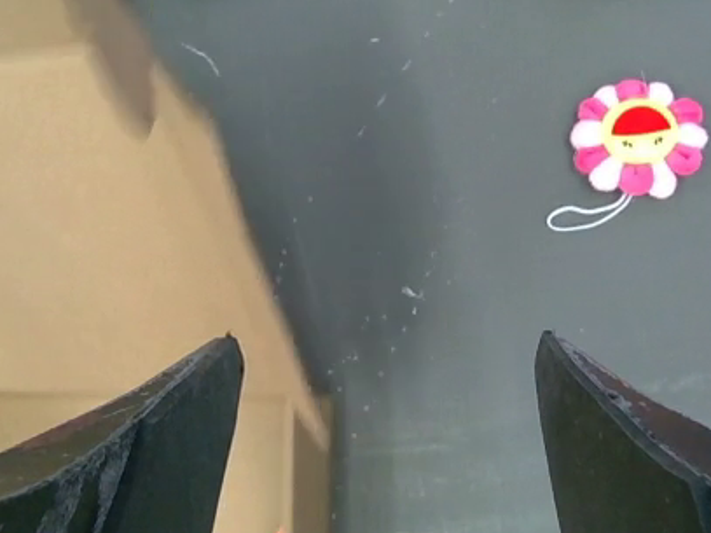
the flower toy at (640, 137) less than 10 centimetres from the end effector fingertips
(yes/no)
no

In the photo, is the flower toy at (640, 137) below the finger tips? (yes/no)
no

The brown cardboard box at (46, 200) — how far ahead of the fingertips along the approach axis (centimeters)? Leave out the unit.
11.5

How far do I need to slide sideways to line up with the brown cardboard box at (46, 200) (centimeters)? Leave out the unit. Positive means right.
-14.1

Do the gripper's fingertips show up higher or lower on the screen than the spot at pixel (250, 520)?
higher

